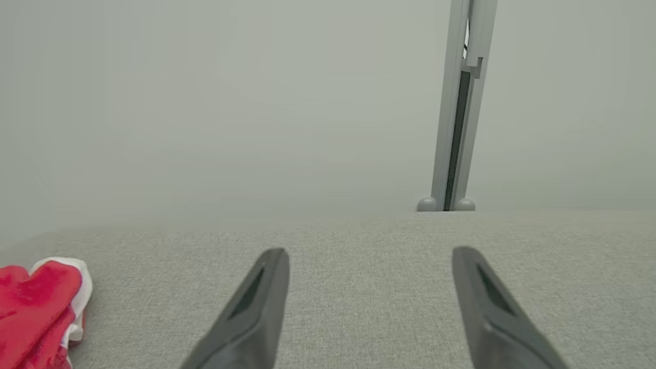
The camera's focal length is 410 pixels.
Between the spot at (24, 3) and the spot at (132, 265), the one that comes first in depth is the spot at (132, 265).
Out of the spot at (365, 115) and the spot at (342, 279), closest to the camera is the spot at (342, 279).
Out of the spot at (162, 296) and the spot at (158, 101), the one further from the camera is the spot at (158, 101).
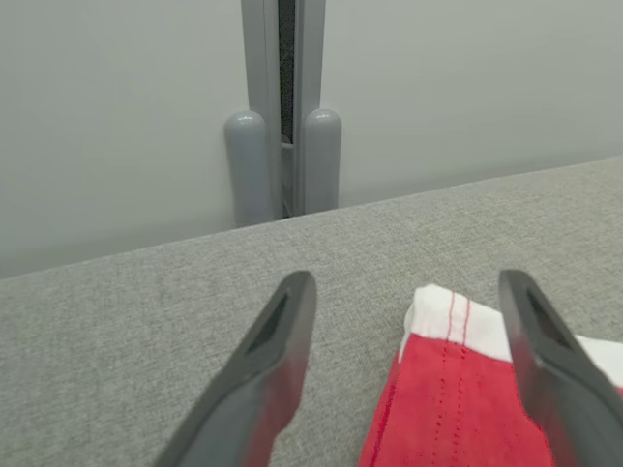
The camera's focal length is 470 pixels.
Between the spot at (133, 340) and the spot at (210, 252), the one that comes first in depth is the spot at (133, 340).
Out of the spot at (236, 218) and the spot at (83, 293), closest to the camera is the spot at (83, 293).
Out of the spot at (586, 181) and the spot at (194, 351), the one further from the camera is the spot at (586, 181).
